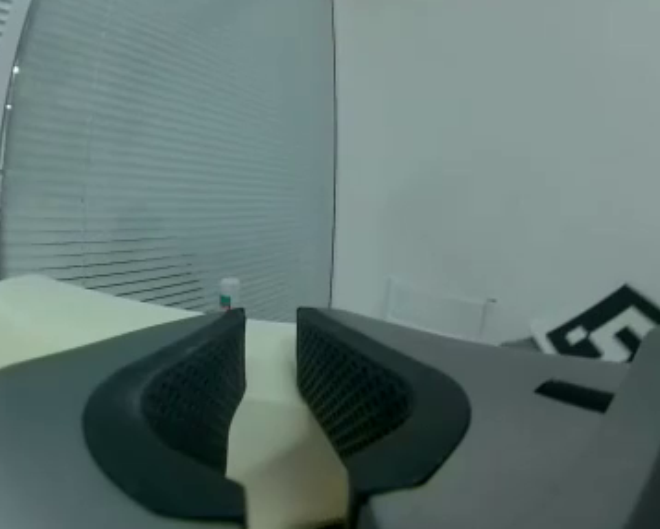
closer one? the point at (325,413) / the point at (336,115) Answer: point at (325,413)
Please report how much more distance separates the camera from the point at (426,188) than from the point at (63,257). Give it in centimetres. Number only. Answer: 75
Estimate depth: the point at (434,222). Give it in centimetres. Number only. Answer: 112
what is distance of the point at (15,85) to the camera
Give it in centimetres. Number only. Answer: 20
distance from camera to the point at (244,113), in centimetres? Number only. Answer: 67
Say how far the point at (325,413) is from the point at (244,113). Give it in centimetres. Number only. Answer: 78
From the point at (426,188), how far is the point at (63,257), in centimetres? Number only. Answer: 119
